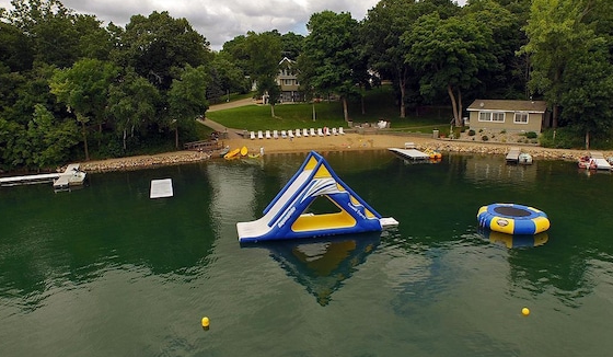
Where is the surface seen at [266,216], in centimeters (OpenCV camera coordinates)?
(-278, 263, 2998)

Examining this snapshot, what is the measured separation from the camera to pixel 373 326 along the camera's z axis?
60.6ft

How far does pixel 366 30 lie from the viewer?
69.2 meters

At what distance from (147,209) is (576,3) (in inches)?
2207

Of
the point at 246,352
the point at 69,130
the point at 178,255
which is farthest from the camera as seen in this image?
the point at 69,130

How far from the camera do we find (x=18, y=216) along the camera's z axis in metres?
35.3

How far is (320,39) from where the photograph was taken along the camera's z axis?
7169 centimetres

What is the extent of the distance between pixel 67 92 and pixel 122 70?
23.7 ft

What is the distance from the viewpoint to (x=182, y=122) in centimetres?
5361

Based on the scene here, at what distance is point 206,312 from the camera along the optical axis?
19980 millimetres

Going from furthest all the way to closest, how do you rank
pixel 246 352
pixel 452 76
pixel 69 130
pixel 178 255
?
pixel 452 76
pixel 69 130
pixel 178 255
pixel 246 352

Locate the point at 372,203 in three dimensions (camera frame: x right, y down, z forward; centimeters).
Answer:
(550, 204, 3531)

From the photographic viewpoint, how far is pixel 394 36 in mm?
67447

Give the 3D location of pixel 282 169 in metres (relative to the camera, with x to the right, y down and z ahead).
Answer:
(-2.66, -1.06, 48.77)

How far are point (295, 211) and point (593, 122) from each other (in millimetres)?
43327

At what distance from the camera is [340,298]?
21033mm

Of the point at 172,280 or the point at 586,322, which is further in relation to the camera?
the point at 172,280

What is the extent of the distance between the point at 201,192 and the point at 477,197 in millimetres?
24617

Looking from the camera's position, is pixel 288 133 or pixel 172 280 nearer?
pixel 172 280

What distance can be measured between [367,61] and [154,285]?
193ft

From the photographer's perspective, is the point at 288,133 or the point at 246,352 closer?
the point at 246,352

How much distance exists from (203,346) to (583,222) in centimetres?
2696

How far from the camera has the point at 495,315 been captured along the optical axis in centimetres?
1900
